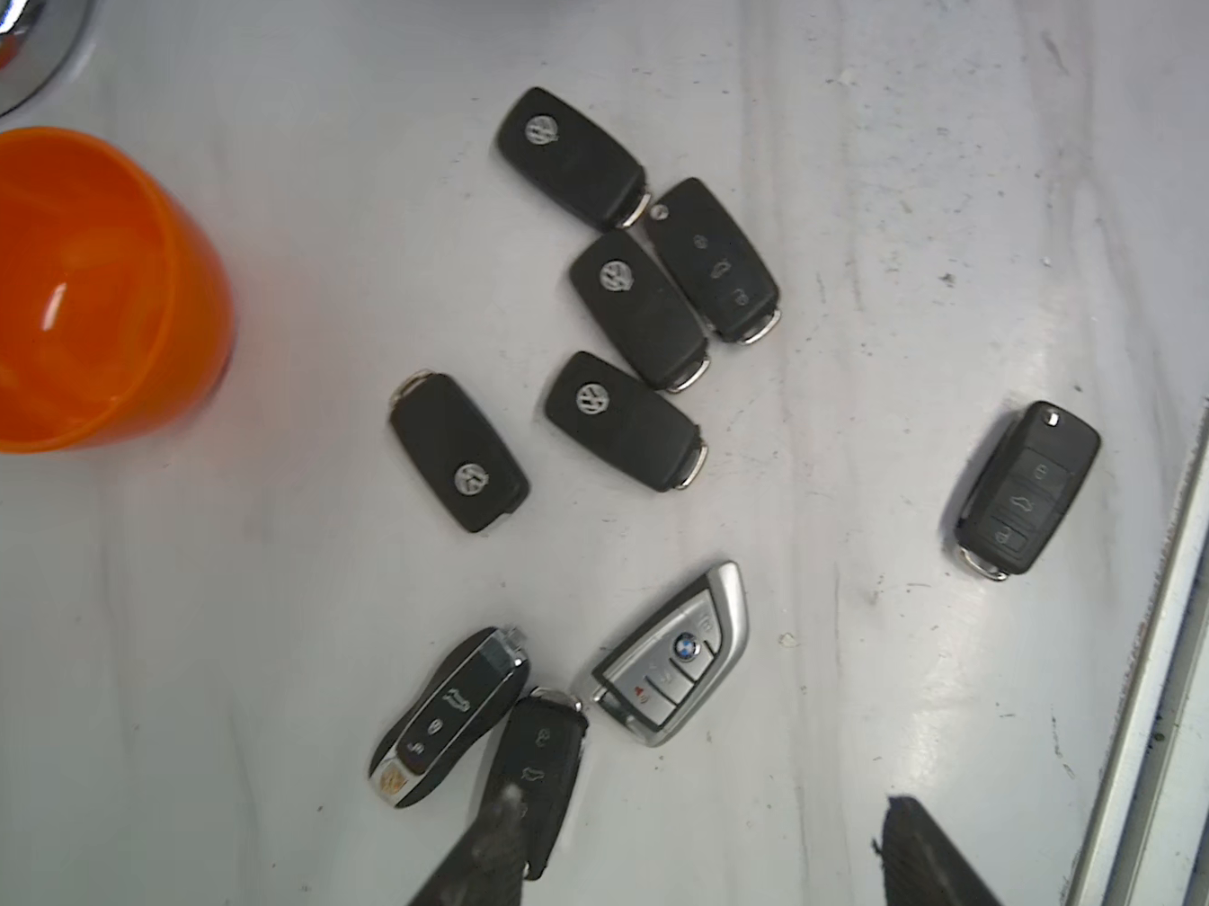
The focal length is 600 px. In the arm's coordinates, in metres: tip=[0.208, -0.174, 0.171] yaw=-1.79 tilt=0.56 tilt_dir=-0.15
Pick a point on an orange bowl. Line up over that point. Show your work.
Orange bowl: at (56, 282)
Where the gripper would land: (703, 648)
Offset right in the image ≈ -0.269 m
Offset up in the image ≈ 0.142 m
Image right, in the arm's axes = (cos(yaw), sin(yaw)) = (cos(-1.79), sin(-1.79)) = (-0.217, -0.976)
Image up, in the arm's axes = (-sin(yaw), cos(yaw)) = (0.976, -0.217)
Move = offset right × image right + offset up × image up = -0.269 × (-0.217, -0.976) + 0.142 × (0.976, -0.217) = (0.197, 0.232) m
New position = tip + move = (0.208, -0.174) + (0.197, 0.232) = (0.405, 0.058) m
Length of the move = √(0.197² + 0.232²) = 0.304 m
Lined up before moving (within 0.02 m)? 0.304 ≥ 0.02, so no
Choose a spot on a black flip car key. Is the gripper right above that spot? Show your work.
Black flip car key: at (1038, 466)
Where the gripper would land: (703, 648)
Offset right in the image ≈ 0.131 m
Offset up in the image ≈ 0.067 m
Image right, in the arm's axes = (cos(yaw), sin(yaw)) = (cos(-1.79), sin(-1.79)) = (-0.217, -0.976)
Image up, in the arm's axes = (-sin(yaw), cos(yaw)) = (0.976, -0.217)
Move = offset right × image right + offset up × image up = 0.131 × (-0.217, -0.976) + 0.067 × (0.976, -0.217) = (0.037, -0.142) m
New position = tip + move = (0.208, -0.174) + (0.037, -0.142) = (0.245, -0.316) m
Length of the move = √(0.037² + (-0.142)²) = 0.147 m
Lined up (within 0.02 m)? 0.147 ≥ 0.02, so no
